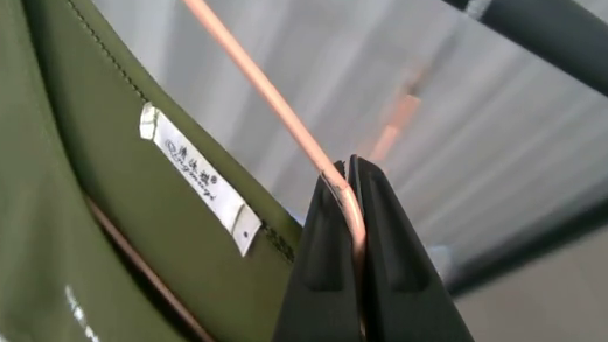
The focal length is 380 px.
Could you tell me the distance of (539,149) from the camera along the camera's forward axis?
1.106m

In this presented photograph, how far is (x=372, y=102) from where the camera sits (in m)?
0.980

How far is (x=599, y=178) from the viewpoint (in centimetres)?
122.0

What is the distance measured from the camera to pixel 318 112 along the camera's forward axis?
973 mm

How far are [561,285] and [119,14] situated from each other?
4.537ft

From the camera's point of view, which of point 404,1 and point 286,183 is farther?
point 286,183

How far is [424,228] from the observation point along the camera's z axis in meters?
1.456

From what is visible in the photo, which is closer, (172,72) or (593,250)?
(172,72)

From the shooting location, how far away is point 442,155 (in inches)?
43.91

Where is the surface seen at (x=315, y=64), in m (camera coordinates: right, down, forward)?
(0.027, -0.239, 0.863)

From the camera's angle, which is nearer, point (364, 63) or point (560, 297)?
point (364, 63)

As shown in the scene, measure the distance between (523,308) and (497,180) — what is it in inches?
16.92

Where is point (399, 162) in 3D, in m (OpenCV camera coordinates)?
(0.296, -0.025, 1.169)

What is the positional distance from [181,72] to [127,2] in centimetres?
16.8

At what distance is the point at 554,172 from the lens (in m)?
1.202

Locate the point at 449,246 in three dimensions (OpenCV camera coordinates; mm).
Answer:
(640, 332, 1636)

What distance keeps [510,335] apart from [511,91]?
81.1cm

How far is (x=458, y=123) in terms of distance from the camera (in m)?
1.026

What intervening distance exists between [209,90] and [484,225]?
45.99 inches

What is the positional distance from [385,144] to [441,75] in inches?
10.10

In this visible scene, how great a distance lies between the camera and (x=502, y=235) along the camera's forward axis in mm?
1515
